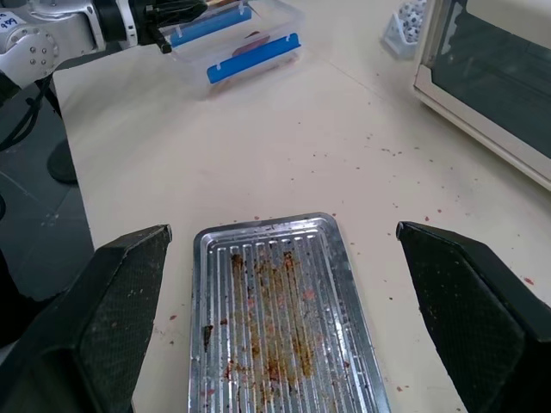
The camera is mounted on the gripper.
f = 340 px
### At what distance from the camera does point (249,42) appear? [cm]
45.2 centimeters

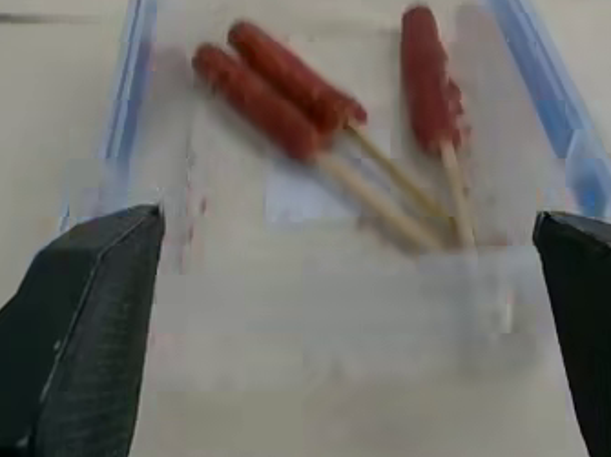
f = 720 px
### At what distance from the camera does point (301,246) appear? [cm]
24.5 centimeters

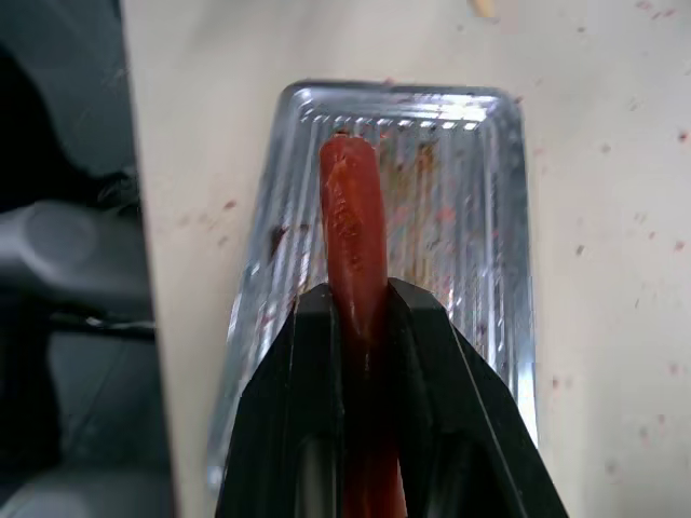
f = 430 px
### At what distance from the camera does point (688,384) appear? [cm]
17.6 centimeters

